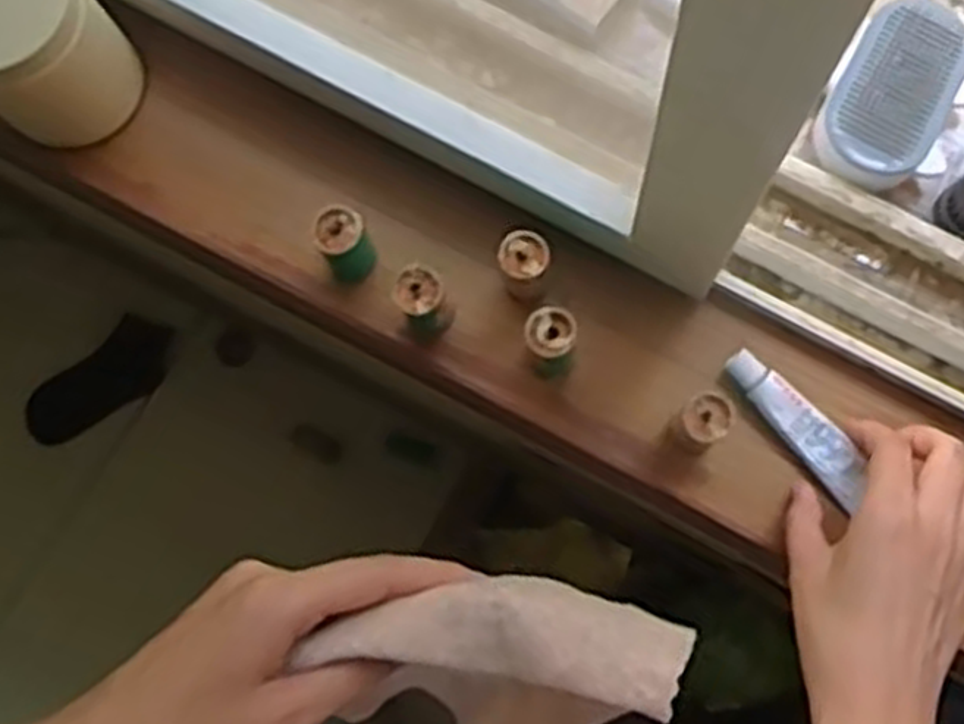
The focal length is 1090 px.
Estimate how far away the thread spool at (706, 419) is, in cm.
50.3
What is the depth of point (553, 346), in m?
0.501
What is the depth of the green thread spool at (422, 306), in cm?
51.2
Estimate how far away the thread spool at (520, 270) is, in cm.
51.9
